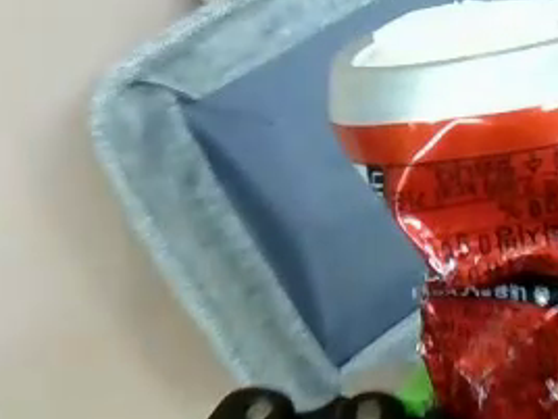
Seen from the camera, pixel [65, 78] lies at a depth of 36.2cm.
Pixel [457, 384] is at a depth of 10.9cm.
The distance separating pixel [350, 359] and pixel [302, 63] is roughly 15.7cm.
